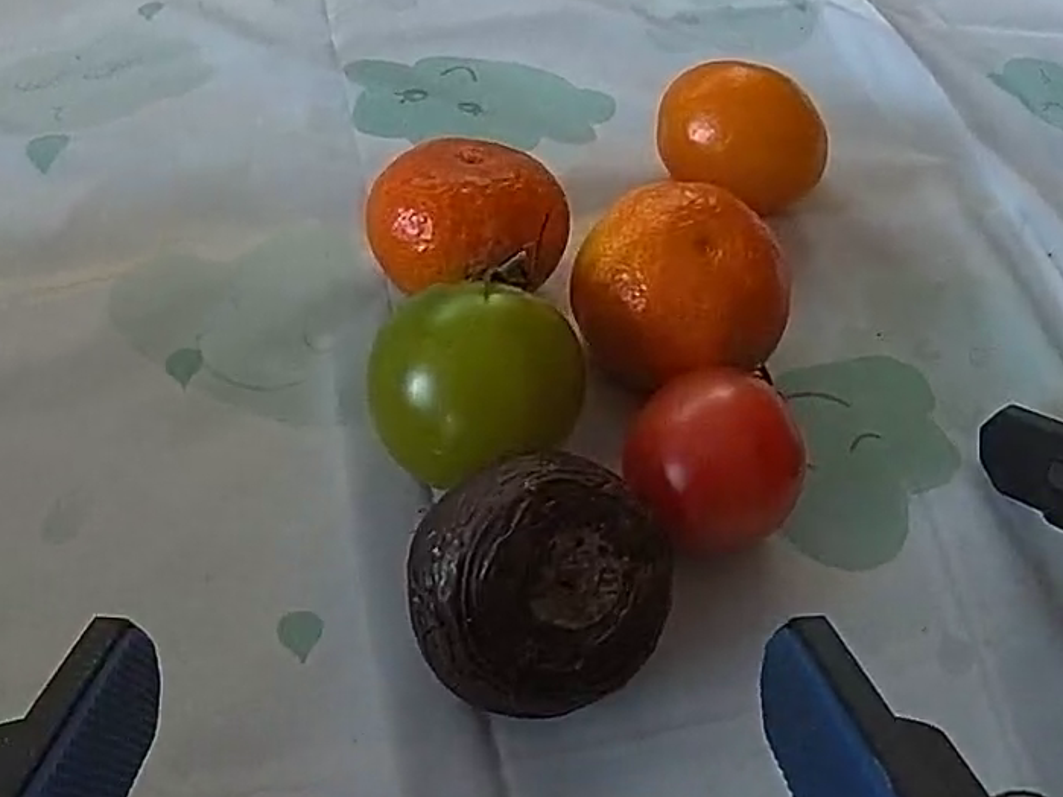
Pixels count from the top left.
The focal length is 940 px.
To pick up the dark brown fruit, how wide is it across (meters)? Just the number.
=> 0.040
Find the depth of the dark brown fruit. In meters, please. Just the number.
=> 0.129
